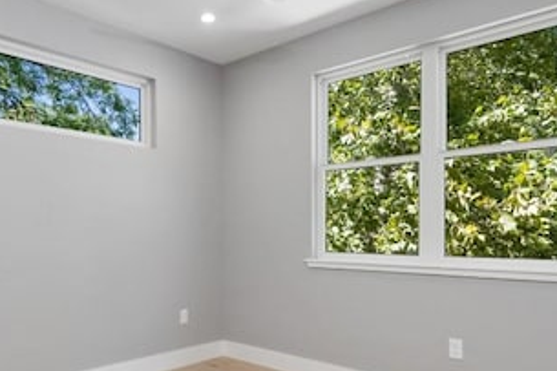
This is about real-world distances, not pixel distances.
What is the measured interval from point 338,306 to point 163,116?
78.6 inches

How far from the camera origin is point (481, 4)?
320 centimetres

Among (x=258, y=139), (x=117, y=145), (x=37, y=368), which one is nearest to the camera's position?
(x=37, y=368)

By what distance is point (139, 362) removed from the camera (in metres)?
3.55

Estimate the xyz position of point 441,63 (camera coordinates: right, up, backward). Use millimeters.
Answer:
(996, 750, -3403)

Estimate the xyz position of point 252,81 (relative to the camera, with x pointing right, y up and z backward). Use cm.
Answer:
(-25, 86, -432)

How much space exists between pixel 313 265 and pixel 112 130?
5.95 ft

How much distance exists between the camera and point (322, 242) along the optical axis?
12.6 ft

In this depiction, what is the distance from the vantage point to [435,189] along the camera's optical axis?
3320mm

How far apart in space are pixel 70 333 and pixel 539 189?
299cm

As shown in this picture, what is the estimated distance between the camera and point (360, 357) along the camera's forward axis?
344 cm

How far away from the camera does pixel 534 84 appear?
10.0 feet

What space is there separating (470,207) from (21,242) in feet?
9.12

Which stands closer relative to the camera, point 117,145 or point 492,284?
point 492,284

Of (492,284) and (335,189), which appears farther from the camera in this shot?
(335,189)

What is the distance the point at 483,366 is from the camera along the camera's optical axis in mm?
2948

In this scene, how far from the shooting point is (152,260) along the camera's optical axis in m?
3.76

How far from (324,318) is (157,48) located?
2.46m

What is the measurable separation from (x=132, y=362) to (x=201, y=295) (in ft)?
2.84

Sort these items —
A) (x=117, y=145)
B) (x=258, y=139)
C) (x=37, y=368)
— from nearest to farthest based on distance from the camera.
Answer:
1. (x=37, y=368)
2. (x=117, y=145)
3. (x=258, y=139)

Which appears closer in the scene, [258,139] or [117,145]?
[117,145]

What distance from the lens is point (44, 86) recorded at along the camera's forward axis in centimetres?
324

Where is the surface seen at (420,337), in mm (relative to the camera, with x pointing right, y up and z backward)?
(879, -972, -3193)
